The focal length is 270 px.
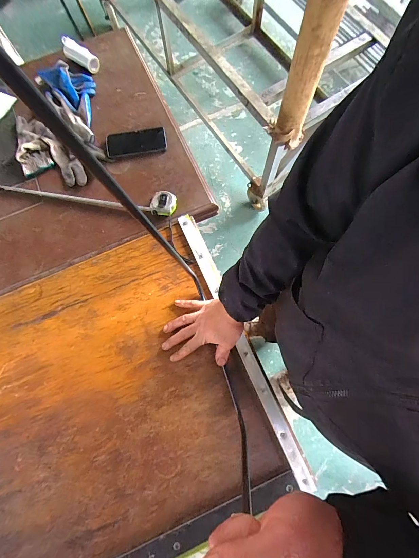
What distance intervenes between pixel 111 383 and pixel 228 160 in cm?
144.0

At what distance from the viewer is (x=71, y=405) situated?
590mm

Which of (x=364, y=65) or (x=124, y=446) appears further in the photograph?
(x=364, y=65)

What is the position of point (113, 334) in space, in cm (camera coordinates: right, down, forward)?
(-21.9, 12.6, 62.4)

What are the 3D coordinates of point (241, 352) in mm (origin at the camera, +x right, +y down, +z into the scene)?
(71, 160, 597)

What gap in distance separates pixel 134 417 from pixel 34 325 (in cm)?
31.9

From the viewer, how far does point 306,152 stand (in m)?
0.315

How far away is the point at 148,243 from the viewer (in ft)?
2.211

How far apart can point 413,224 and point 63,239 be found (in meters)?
0.706

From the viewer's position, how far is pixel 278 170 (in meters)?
1.221

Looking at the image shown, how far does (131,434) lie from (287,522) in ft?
1.483

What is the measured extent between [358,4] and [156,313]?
1.833 metres

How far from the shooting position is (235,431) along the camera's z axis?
22.73 inches

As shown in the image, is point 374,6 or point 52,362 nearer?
point 52,362

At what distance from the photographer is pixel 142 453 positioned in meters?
0.564

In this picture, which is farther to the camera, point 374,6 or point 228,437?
point 374,6

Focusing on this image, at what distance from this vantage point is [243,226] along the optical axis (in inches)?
57.54

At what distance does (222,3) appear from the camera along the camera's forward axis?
1.812 meters

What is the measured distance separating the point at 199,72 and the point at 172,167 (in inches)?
59.30

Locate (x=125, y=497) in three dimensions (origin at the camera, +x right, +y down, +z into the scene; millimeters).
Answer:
(-169, 438, 545)

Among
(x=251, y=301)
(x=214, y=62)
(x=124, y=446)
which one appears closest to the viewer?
(x=251, y=301)

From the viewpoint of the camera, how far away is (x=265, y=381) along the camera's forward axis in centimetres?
58.3

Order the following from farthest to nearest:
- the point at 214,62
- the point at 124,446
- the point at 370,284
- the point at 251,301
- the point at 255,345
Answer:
the point at 255,345, the point at 214,62, the point at 124,446, the point at 251,301, the point at 370,284
